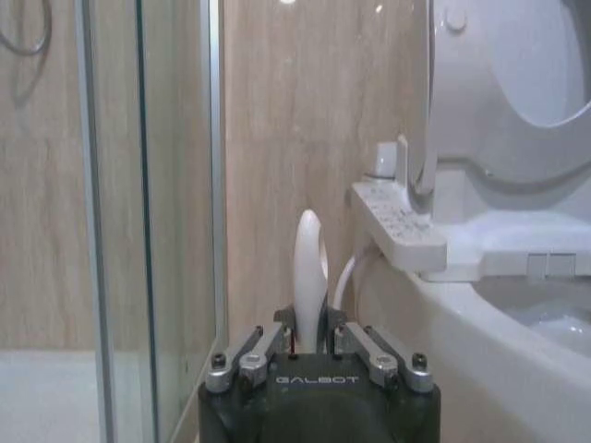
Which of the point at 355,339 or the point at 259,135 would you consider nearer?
the point at 355,339

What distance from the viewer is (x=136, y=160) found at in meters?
0.437

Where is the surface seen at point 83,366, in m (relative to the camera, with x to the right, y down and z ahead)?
(-0.583, 0.290, 0.818)

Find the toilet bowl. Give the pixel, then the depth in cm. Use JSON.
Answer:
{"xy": [434, 332], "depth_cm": 41.3}

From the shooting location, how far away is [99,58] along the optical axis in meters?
0.404

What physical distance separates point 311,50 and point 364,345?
2.570 ft

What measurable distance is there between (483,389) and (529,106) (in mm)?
424

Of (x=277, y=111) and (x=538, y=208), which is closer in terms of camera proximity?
(x=538, y=208)

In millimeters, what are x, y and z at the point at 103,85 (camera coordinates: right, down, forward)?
(-262, -143, 406)

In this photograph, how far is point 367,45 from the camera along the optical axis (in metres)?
0.815

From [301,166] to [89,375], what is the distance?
702 mm

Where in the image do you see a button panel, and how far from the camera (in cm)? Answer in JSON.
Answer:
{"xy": [402, 221], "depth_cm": 40.6}

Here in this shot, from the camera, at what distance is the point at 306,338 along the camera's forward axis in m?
0.181

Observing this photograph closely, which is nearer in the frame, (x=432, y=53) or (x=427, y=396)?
(x=427, y=396)

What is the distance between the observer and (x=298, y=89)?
820mm

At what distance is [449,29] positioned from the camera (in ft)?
1.563

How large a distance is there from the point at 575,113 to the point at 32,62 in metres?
1.226

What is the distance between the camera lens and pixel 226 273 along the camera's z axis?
0.845m

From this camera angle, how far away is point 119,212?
16.61 inches
